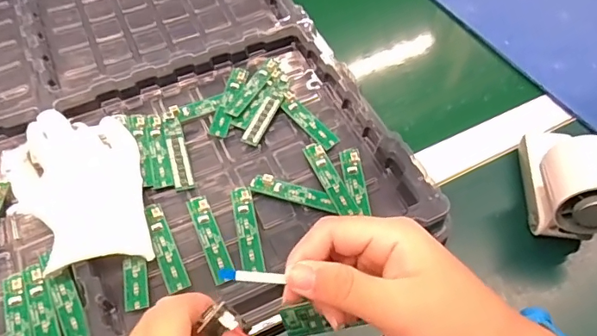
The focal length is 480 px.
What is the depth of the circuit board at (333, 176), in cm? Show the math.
Edge pixels: (308, 144), (350, 215)
Real size ≈ 7.3 cm
Size in pixels = √((350 − 308)² + (215 − 144)²) = 82 px
Distance = focal length × real size / size in pixels = 480 × 7.3 / 82 = 42.7 cm
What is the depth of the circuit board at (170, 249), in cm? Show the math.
Edge pixels: (149, 205), (180, 291)
Real size ≈ 7.6 cm
Size in pixels = √((180 − 149)² + (291 − 205)²) = 91 px
Distance = focal length × real size / size in pixels = 480 × 7.6 / 91 = 40.1 cm
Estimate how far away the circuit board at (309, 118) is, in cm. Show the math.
Edge pixels: (283, 95), (335, 144)
Real size ≈ 7.0 cm
Size in pixels = √((335 − 283)² + (144 − 95)²) = 71 px
Distance = focal length × real size / size in pixels = 480 × 7.0 / 71 = 47.3 cm
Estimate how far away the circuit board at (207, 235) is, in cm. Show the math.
Edge pixels: (193, 197), (224, 282)
Real size ≈ 7.5 cm
Size in pixels = √((224 − 193)² + (282 − 197)²) = 90 px
Distance = focal length × real size / size in pixels = 480 × 7.5 / 90 = 40.0 cm
